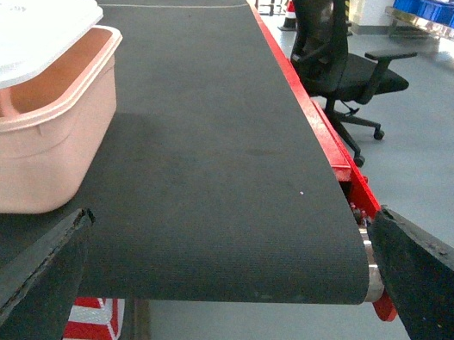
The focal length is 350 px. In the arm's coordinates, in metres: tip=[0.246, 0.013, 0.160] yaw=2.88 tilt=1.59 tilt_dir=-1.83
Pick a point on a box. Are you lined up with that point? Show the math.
Box: pixel (21, 143)
Spot straight below the gripper: below the picture
Error right in the picture ≈ -0.178 m
Error up in the picture ≈ 0.202 m
Picture right, in the arm's axes = (cos(yaw), sin(yaw)) = (cos(2.88), sin(2.88)) = (-0.966, 0.259)
Picture up, in the arm's axes = (-sin(yaw), cos(yaw)) = (-0.259, -0.966)
Move = error right · picture right + error up · picture up = -0.178 · (-0.966, 0.259) + 0.202 · (-0.259, -0.966) = (0.120, -0.241) m
New position = tip + move = (0.246, 0.013) + (0.120, -0.241) = (0.366, -0.228) m
Length of the move = √(0.120² + (-0.241)²) = 0.269 m
Lined up (within 0.02 m)? 0.269 ≥ 0.02, so no
